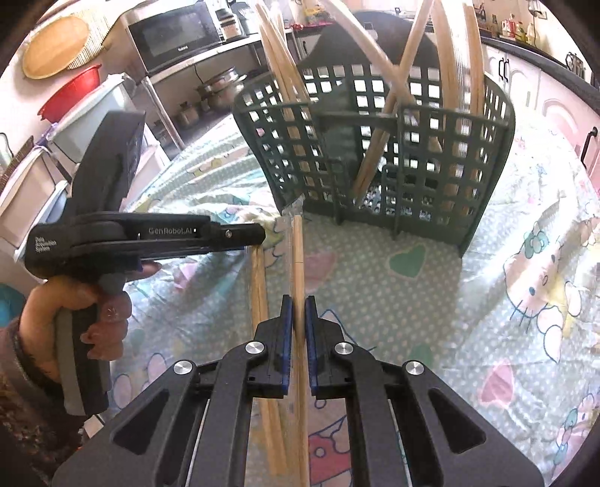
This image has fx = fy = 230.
Question: Judging by depth only, is the surface at (435, 366) nearer to the viewer than the surface at (321, 234)?
Answer: yes

Question: the surface at (400, 145) vs the surface at (143, 281), which is further away
Answer: the surface at (143, 281)

Question: How far from the camera would you say the surface at (207, 164) is?
Answer: 31.8 centimetres

Question: How far from the camera would you say the surface at (260, 259) is?
Answer: 18.6 centimetres

